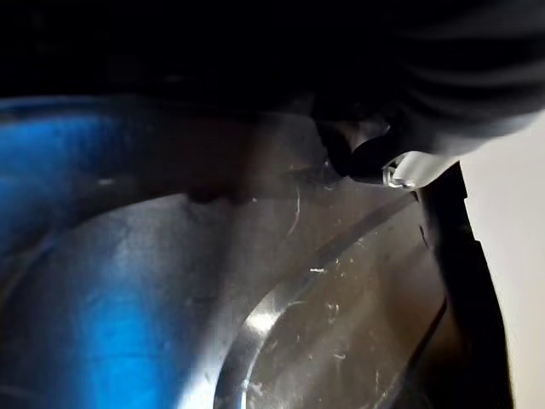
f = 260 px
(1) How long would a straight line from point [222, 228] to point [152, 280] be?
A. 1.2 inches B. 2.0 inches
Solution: A.
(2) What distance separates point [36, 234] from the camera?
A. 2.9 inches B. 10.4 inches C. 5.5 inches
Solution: A.
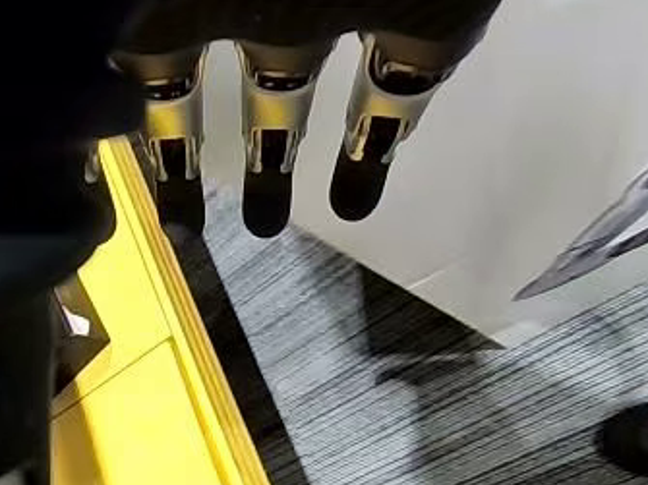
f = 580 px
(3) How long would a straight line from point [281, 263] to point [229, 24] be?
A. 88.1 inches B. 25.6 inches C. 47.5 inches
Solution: B.
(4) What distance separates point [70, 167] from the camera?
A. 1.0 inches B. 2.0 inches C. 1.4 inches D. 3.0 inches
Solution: B.
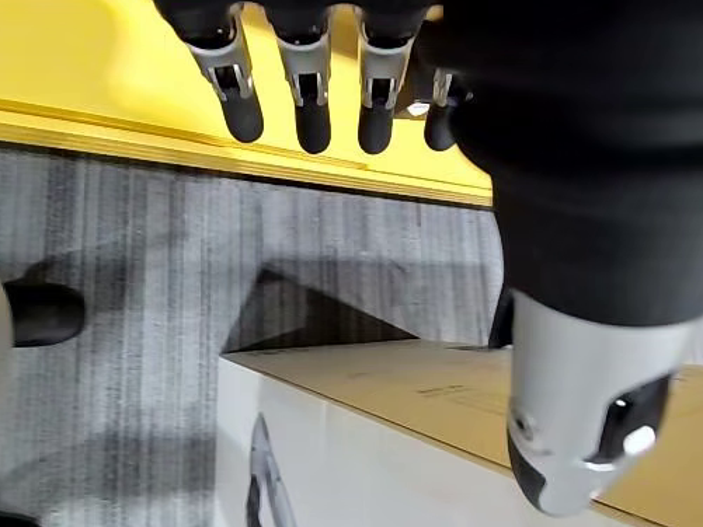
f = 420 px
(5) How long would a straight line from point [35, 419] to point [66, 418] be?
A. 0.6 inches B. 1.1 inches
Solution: B.
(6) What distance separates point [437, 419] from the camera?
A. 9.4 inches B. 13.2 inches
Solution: A.
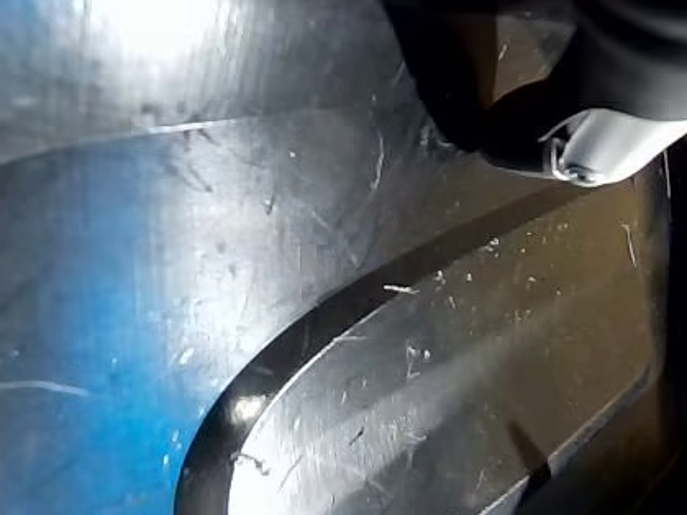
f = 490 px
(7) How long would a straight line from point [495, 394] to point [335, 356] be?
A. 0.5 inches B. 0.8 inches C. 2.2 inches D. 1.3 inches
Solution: C.
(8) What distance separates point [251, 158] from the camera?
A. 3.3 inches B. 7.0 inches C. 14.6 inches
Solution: A.
